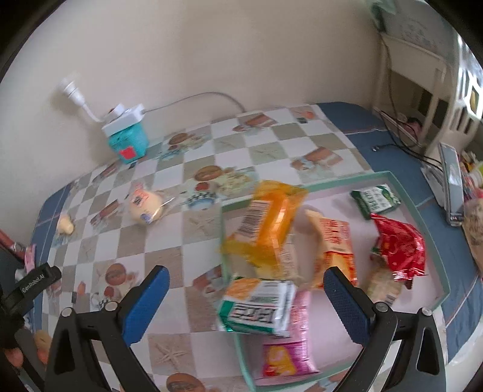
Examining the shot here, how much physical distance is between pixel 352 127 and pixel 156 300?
492 millimetres

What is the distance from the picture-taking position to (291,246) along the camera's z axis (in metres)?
0.21

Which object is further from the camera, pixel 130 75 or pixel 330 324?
pixel 130 75

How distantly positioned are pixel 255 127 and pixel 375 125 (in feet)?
1.08

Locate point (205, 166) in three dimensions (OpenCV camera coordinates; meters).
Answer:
(-0.075, -0.089, 0.342)

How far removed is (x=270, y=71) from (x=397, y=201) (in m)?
0.40

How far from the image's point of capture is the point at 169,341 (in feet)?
0.58

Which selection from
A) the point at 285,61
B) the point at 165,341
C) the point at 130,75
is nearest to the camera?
the point at 165,341

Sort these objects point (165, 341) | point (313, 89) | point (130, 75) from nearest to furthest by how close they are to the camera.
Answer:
1. point (165, 341)
2. point (130, 75)
3. point (313, 89)

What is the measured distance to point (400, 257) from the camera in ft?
0.46

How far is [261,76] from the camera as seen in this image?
371mm

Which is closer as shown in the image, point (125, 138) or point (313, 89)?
point (125, 138)

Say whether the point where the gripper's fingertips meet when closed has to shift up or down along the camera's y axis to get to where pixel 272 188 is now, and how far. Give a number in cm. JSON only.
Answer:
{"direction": "up", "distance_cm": 6.3}

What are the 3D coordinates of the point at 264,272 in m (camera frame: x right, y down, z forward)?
(0.019, 0.060, 0.177)

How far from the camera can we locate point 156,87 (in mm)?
331

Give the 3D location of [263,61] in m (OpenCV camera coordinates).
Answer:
(0.045, -0.364, 0.337)

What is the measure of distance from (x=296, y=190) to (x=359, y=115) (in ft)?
1.34

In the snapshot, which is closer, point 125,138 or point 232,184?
point 232,184

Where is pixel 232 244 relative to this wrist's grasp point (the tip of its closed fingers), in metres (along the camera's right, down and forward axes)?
(-0.014, -0.003, 0.062)

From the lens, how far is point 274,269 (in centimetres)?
17.6

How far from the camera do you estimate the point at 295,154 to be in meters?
0.33

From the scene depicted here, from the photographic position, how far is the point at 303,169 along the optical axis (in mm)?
302

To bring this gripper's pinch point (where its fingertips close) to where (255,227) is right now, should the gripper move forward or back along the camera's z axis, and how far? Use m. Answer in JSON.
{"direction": "forward", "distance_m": 0.053}

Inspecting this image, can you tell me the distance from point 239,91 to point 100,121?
36.3 centimetres

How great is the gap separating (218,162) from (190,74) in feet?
0.78

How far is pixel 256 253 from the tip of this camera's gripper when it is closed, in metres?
0.05

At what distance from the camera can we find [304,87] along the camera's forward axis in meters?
0.41
